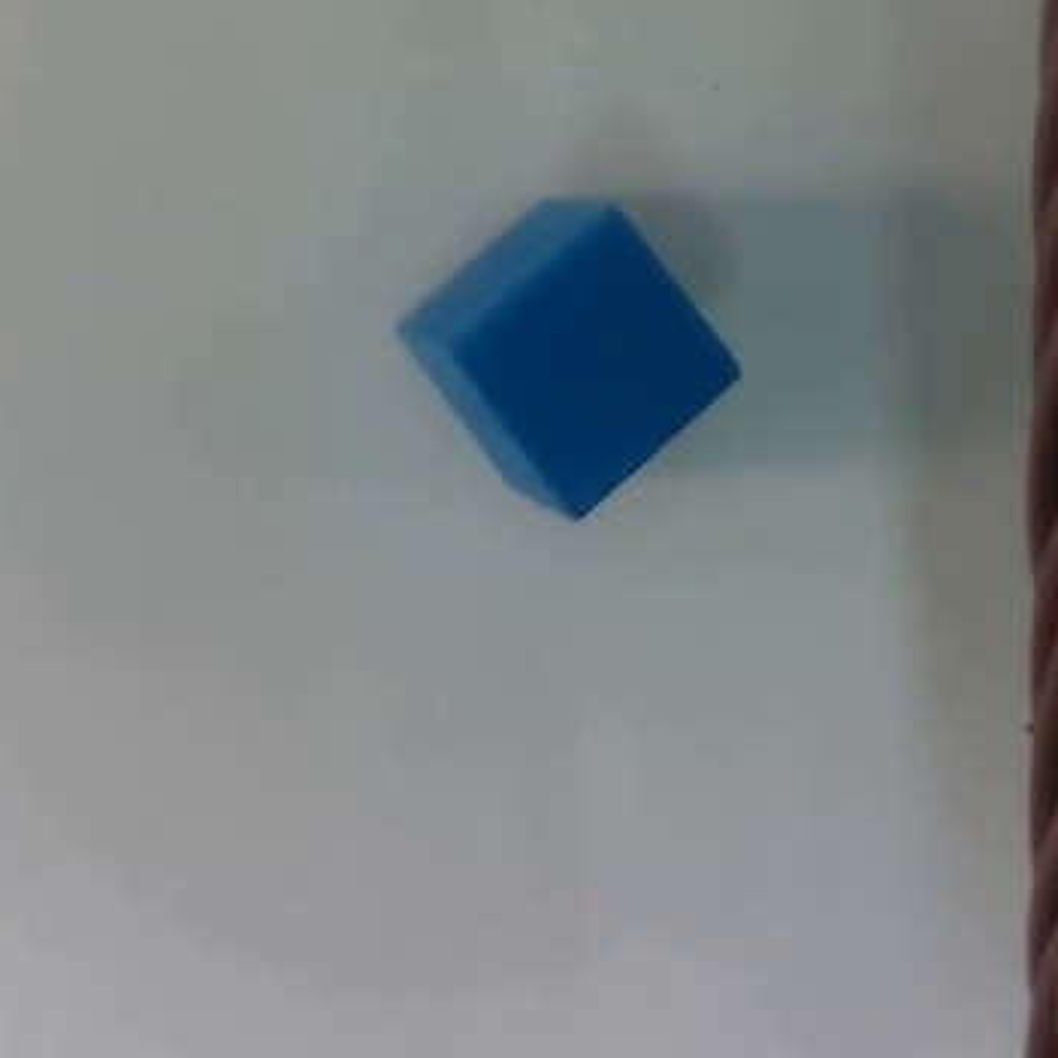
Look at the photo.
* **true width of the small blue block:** 3.5 cm
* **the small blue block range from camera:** 24.2 cm
